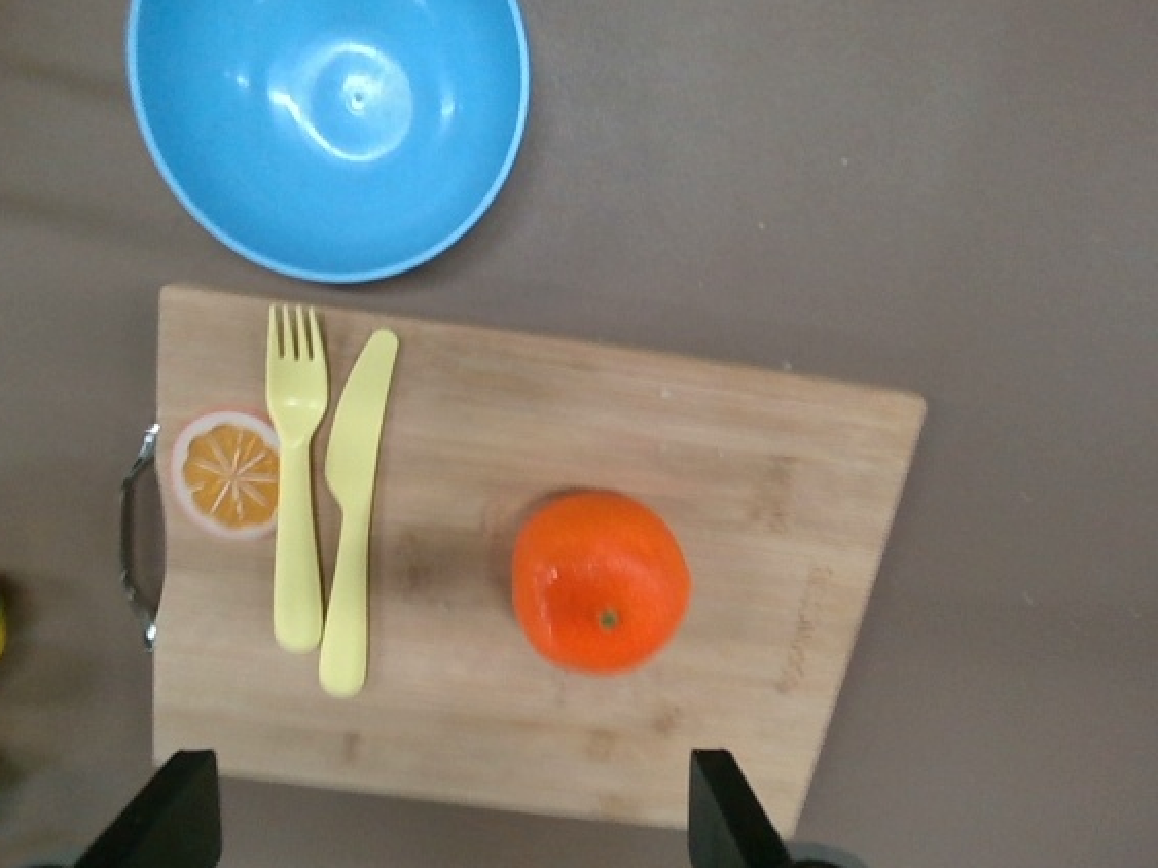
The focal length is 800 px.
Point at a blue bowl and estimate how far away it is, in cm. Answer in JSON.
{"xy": [332, 107], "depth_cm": 30.8}
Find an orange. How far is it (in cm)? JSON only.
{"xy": [603, 579], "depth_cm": 31.0}
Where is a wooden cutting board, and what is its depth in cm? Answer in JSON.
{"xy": [776, 472], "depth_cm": 35.4}
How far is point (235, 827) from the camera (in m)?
0.42
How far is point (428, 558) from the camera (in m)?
0.36
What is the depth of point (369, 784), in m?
0.40
